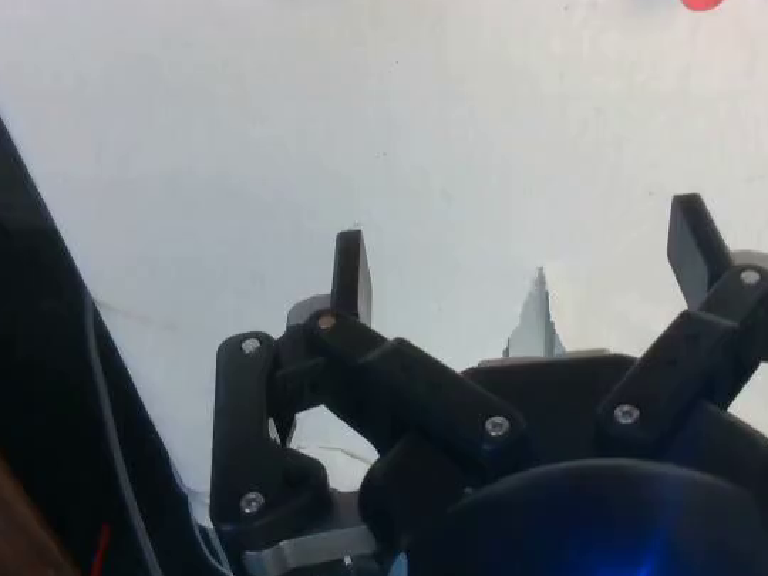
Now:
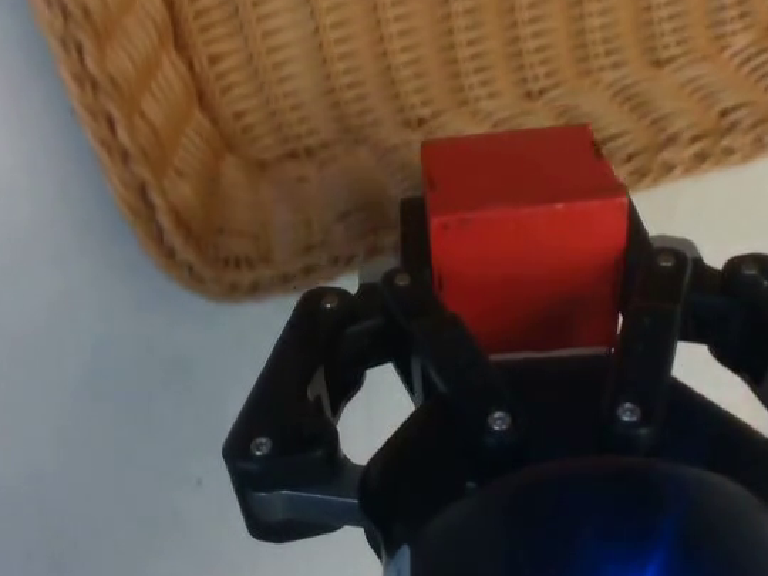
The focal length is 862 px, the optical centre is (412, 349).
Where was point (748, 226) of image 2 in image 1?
out of view
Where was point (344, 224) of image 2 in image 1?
out of view
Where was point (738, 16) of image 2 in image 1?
out of view
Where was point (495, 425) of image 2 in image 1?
moved
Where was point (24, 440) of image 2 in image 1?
out of view
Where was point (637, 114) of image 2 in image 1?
out of view
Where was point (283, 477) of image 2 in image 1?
moved
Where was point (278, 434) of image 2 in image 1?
moved
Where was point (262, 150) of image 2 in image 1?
out of view
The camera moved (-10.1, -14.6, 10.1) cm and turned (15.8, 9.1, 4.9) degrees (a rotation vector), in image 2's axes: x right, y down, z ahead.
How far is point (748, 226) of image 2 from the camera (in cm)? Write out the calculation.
Same point in image 1: out of view, so can't triangulate
Depth by eye ≈ 40.4 cm
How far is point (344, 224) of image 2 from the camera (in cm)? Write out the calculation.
Same point in image 1: out of view, so can't triangulate
Depth by eye ≈ 32.6 cm
